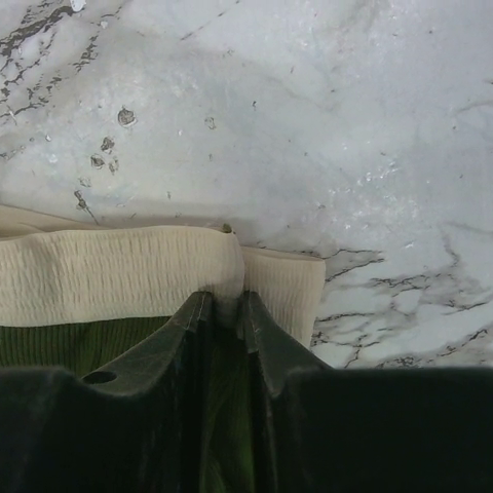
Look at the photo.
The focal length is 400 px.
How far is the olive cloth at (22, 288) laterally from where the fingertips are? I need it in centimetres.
7.4 cm left

